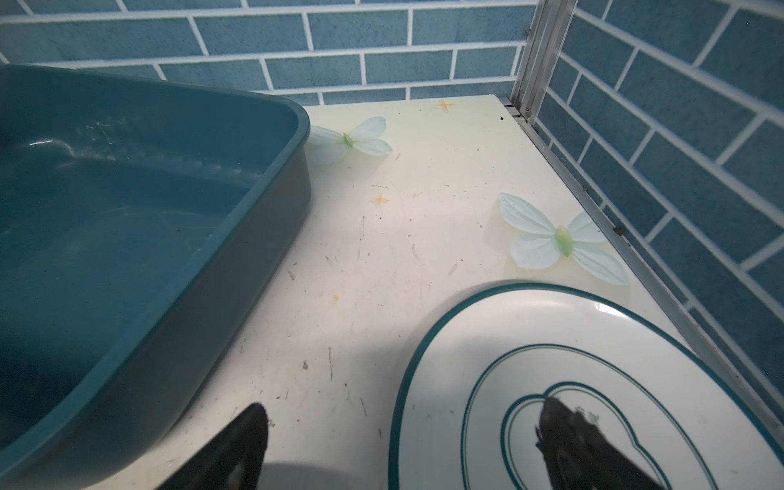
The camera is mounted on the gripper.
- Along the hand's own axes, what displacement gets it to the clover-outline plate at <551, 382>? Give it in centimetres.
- Right: 9.1 centimetres, down: 4.6 centimetres, forward: 5.0 centimetres
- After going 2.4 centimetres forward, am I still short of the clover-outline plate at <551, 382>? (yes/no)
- Yes
